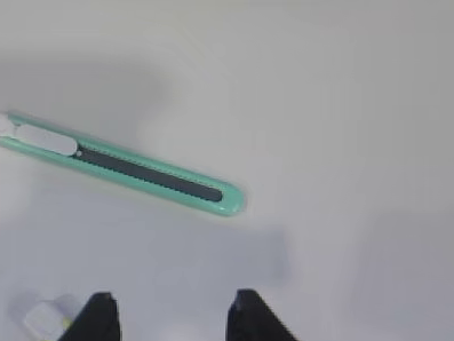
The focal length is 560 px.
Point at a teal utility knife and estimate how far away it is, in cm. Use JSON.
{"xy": [29, 136], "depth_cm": 25.9}
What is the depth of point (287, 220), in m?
0.262
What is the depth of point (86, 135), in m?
0.272
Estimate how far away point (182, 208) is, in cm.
26.3
